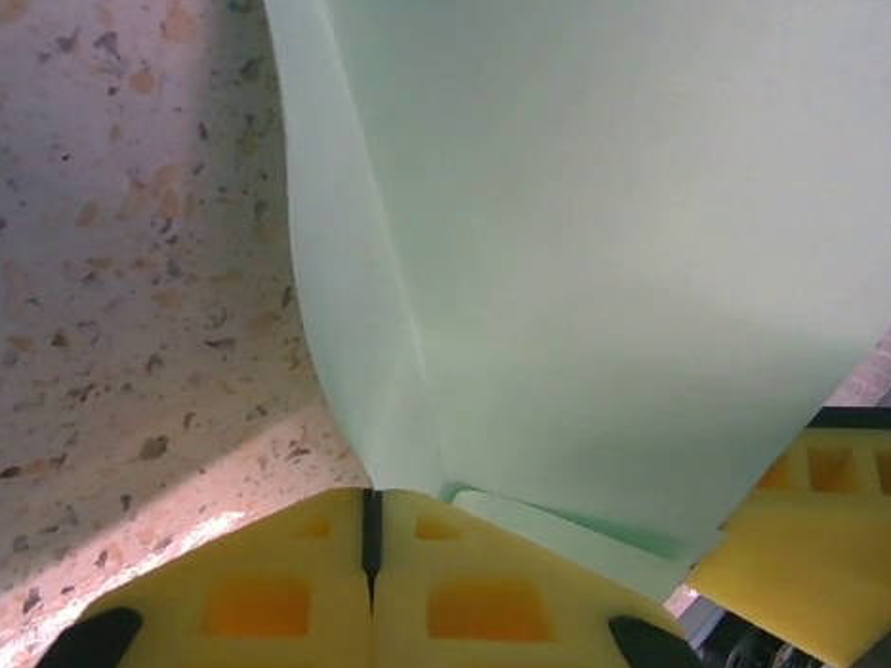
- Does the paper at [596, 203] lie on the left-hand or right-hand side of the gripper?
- right
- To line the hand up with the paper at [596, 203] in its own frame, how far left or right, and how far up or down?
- right: 0.026 m, then up: 0.038 m
